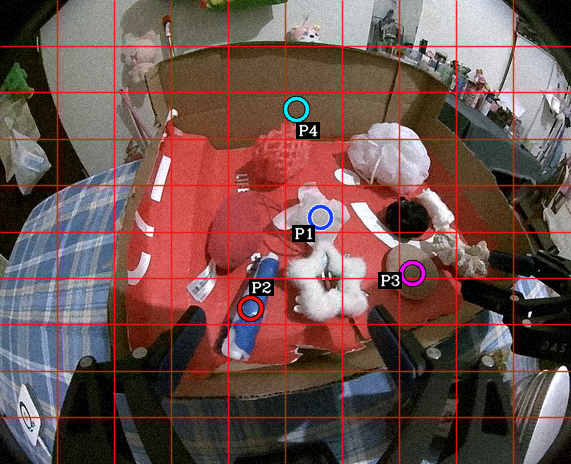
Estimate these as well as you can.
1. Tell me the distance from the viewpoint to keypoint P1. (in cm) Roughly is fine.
around 18 centimetres
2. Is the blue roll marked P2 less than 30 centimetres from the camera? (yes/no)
yes
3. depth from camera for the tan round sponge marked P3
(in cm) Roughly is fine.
around 17 centimetres
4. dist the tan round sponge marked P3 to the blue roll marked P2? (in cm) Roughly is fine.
around 14 centimetres
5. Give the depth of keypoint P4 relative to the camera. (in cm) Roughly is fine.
around 23 centimetres
